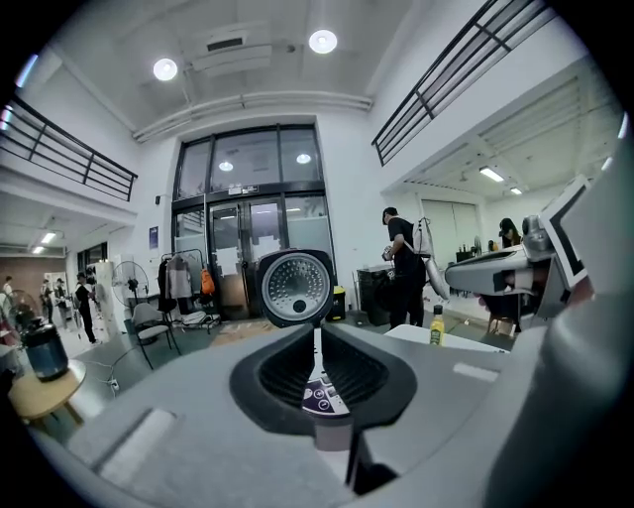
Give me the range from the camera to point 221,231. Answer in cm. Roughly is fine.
The camera is 274 centimetres from point 221,231.
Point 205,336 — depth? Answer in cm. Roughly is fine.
198 centimetres.
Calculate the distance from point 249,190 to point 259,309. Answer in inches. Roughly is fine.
Best guess: 95 inches.
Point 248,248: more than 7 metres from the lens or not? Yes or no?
No
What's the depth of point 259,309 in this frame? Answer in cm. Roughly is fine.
About 282 centimetres.
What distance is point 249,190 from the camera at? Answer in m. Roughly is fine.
Depth: 2.77 metres.
